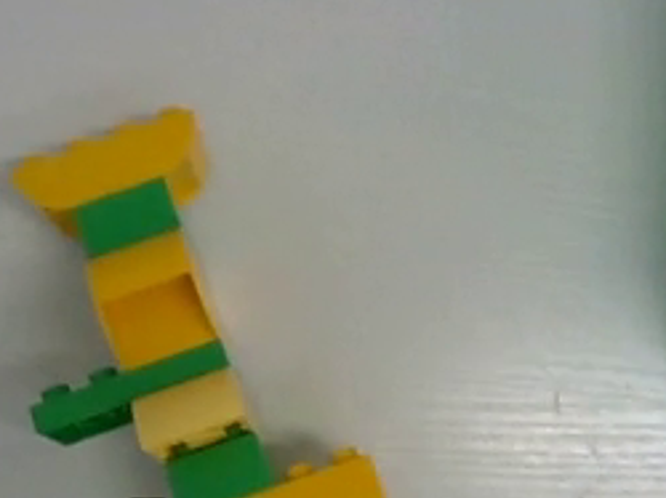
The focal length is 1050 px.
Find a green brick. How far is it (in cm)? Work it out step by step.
Pixel: (129, 217)
Endpoints: (78, 235), (171, 202)
Size in the image = √((171 − 78)² + (235 − 202)²) = 99 px
Real size ≈ 3.1 cm
Depth = focal length × real size ÷ size in the image = 1050 × 3.1 ÷ 99 = 32.9 cm
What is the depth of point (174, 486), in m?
0.334
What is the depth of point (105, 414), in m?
0.323
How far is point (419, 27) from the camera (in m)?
0.376
